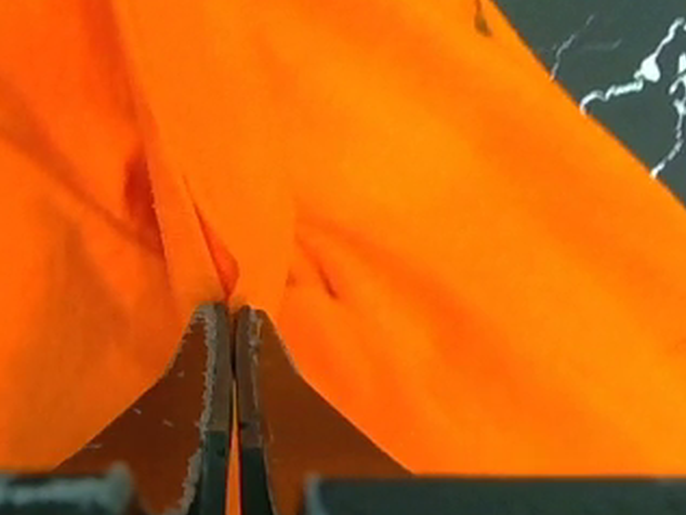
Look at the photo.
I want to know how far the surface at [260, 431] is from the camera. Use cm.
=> about 9.2 centimetres
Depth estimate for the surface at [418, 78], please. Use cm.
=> about 20.8 centimetres
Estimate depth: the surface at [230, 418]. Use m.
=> about 0.098 metres
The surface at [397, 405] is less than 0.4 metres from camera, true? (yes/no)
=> yes
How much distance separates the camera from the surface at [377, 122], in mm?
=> about 201 millimetres
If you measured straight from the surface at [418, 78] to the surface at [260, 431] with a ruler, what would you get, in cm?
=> about 13.4 centimetres
